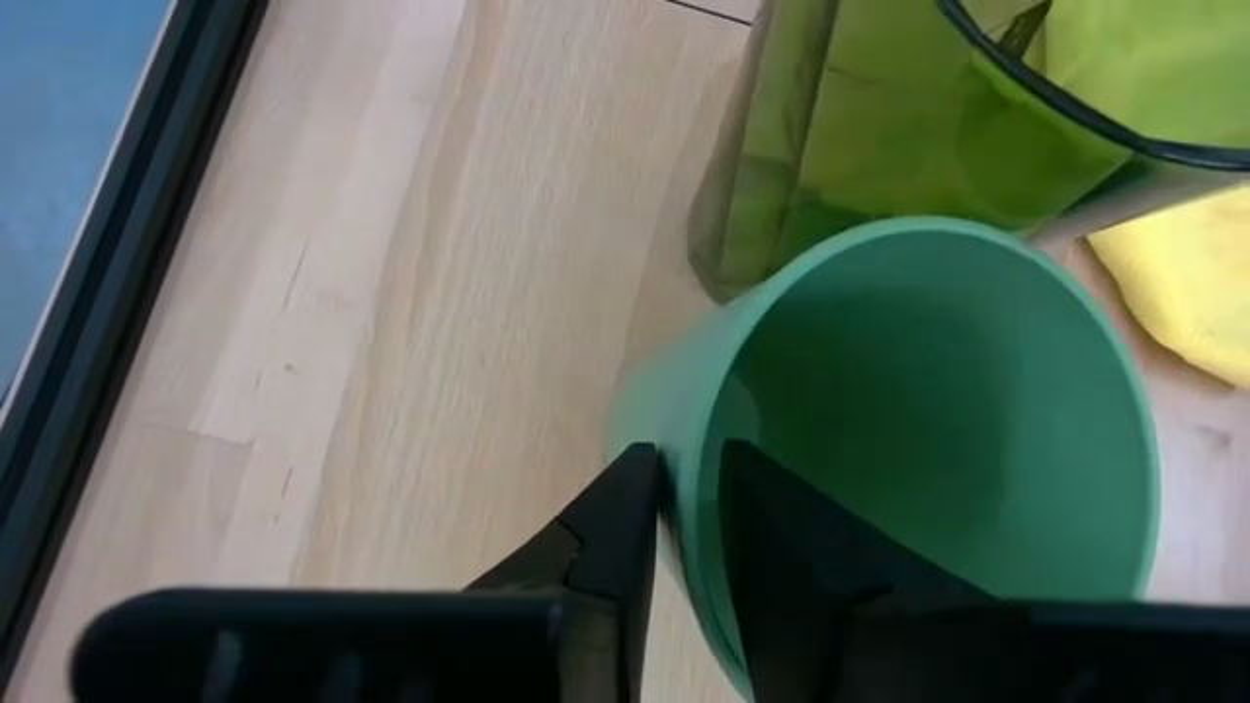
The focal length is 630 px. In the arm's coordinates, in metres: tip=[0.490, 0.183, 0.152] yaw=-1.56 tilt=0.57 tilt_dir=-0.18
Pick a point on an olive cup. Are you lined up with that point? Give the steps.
Olive cup: pixel (918, 118)
Spot straight below the gripper: (689, 467)
Offset right in the picture ≈ 0.038 m
Offset up in the picture ≈ 0.058 m
Picture right, in the arm's axes = (cos(yaw), sin(yaw)) = (cos(-1.56), sin(-1.56)) = (0.011, -1.000)
Picture up, in the arm's axes = (-sin(yaw), cos(yaw)) = (1.000, 0.011)
Move = offset right * picture right + offset up * picture up = 0.038 * (0.011, -1.000) + 0.058 * (1.000, 0.011) = (0.058, -0.037) m
Goal = tip + move = (0.490, 0.183) + (0.058, -0.037) = (0.548, 0.146) m
Length of the move = sqrt(0.058^2 + (-0.037)^2) = 0.069 m
Lined up (within 0.02 m)? 0.069 >= 0.02, so no
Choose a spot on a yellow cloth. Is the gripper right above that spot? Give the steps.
Yellow cloth: pixel (1192, 274)
Spot straight below the gripper: (689, 467)
Offset right in the picture ≈ 0.285 m
Offset up in the picture ≈ 0.098 m
Picture right, in the arm's axes = (cos(yaw), sin(yaw)) = (cos(-1.56), sin(-1.56)) = (0.011, -1.000)
Picture up, in the arm's axes = (-sin(yaw), cos(yaw)) = (1.000, 0.011)
Move = offset right * picture right + offset up * picture up = 0.285 * (0.011, -1.000) + 0.098 * (1.000, 0.011) = (0.101, -0.284) m
Goal = tip + move = (0.490, 0.183) + (0.101, -0.284) = (0.591, -0.101) m
Length of the move = sqrt(0.101^2 + (-0.284)^2) = 0.301 m
Lined up (within 0.02 m)? 0.301 >= 0.02, so no
